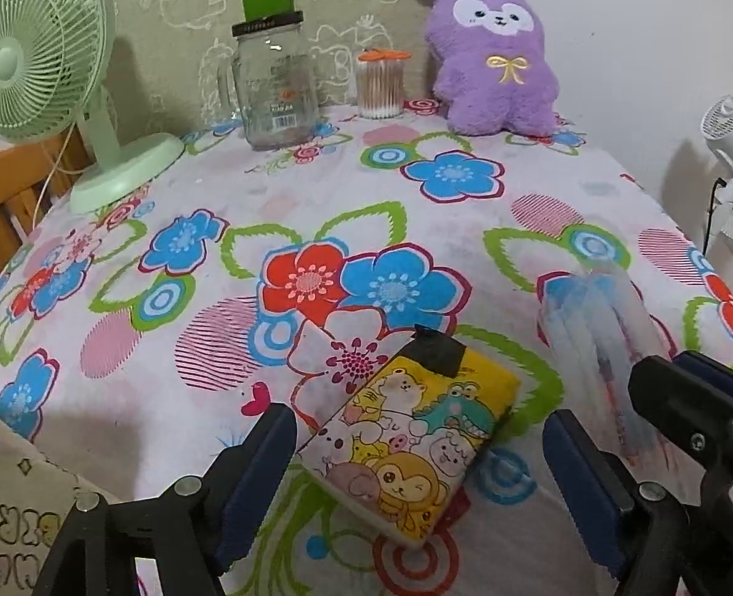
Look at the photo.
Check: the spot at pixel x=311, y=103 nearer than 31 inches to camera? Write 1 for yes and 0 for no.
1
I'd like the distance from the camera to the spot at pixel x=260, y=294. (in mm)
roughly 212 millimetres
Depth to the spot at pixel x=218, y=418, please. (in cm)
roughly 15.9 centimetres
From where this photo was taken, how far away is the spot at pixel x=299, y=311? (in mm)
roughly 198 millimetres
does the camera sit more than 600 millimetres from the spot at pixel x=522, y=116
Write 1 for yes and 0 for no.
0
